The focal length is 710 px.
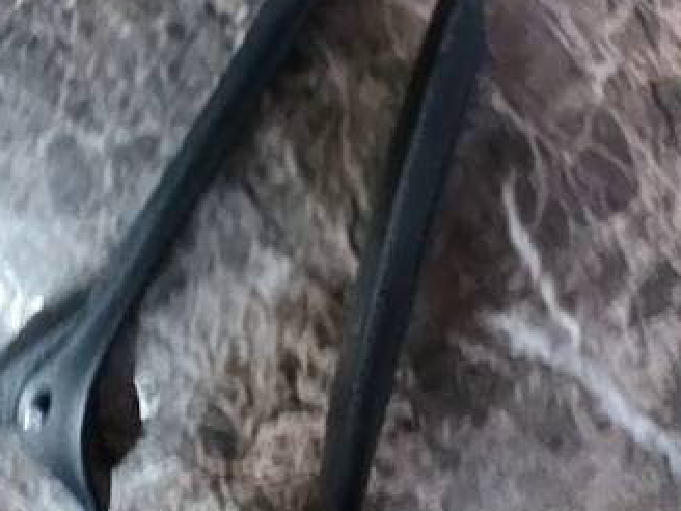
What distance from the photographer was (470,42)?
0.077m

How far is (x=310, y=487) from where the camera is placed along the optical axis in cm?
10.0

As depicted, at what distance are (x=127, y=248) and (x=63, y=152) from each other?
0.047 feet

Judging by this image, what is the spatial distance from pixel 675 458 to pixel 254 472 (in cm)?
6.5

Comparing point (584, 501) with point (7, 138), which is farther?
point (584, 501)

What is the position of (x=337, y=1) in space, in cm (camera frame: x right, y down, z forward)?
(0.0, -2.9, 7.7)

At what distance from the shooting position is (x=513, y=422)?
0.097m

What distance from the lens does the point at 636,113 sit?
3.23 inches

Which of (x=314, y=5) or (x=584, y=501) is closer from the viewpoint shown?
(x=314, y=5)

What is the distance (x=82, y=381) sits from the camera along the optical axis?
9.1 centimetres

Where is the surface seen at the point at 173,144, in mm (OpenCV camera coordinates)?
(-20, -13, 82)

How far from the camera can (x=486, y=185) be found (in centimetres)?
8.5

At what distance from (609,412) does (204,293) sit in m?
0.060

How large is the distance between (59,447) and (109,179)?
0.136 ft

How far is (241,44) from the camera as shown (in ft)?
0.255

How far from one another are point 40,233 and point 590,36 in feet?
0.238

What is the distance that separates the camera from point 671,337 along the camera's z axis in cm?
9.3

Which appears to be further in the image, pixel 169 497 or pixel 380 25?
pixel 169 497

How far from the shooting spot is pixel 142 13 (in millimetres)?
76

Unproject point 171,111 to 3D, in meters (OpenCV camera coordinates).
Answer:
(-0.020, -0.017, 0.080)

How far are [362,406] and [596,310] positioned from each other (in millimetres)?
34
